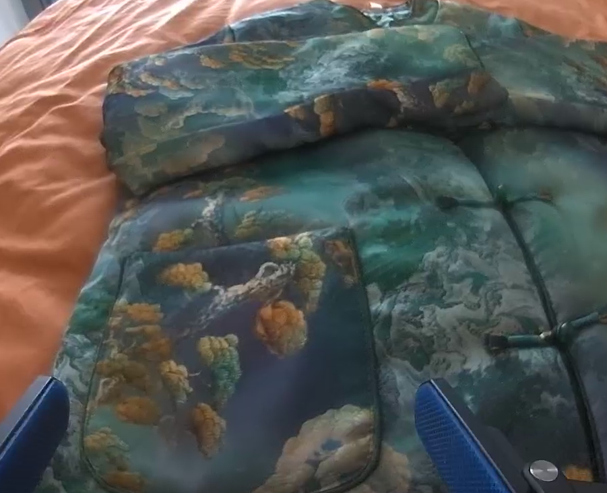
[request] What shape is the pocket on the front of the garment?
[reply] Roughly square with rounded bottom corners
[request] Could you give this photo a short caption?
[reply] Patterned green jacket on an orange bedspread
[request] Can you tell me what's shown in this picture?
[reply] A green jacket with a landscape-like pattern and knotted fastenings lies on orange fabric with a sleeve folded across it, while the blue tips of a gripper show at the bottom.
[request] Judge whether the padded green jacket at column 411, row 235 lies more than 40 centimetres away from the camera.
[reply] No.
